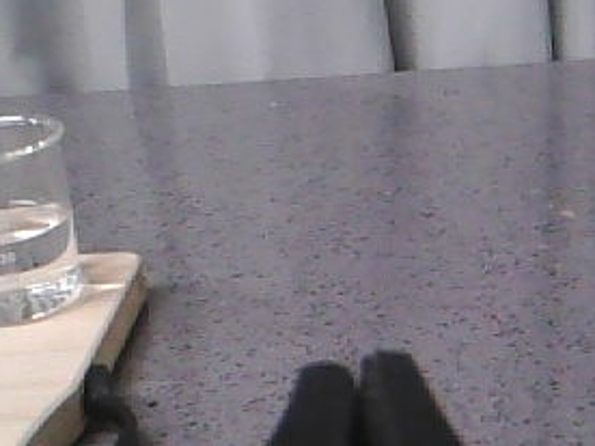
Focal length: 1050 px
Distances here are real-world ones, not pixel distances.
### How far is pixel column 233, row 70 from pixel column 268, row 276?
34.3 centimetres

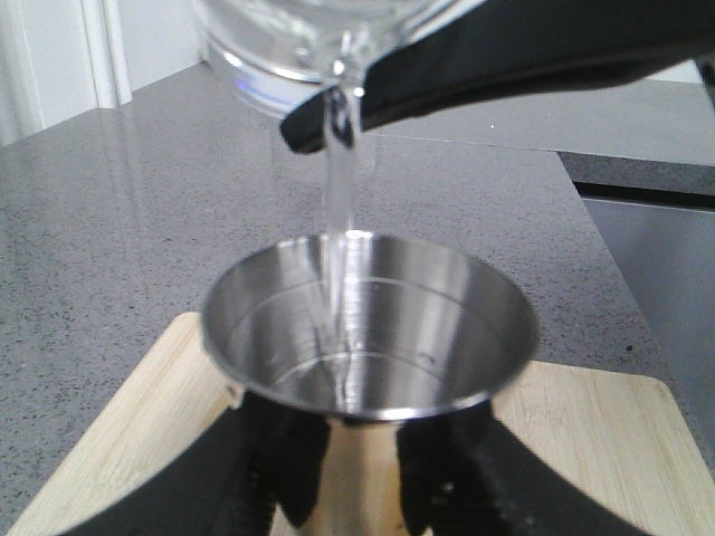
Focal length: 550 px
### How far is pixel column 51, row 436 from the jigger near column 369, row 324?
23.3 centimetres

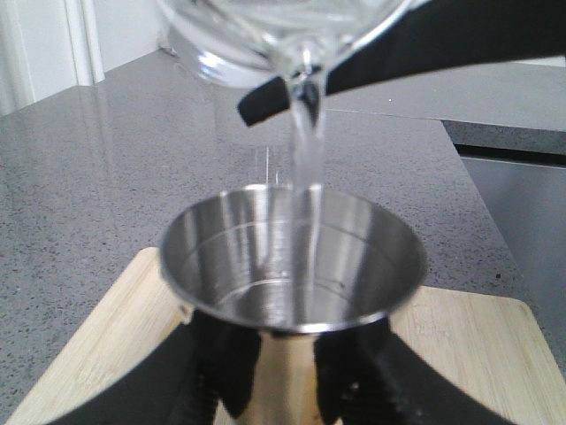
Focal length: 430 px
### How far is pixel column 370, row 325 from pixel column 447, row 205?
41.7 centimetres

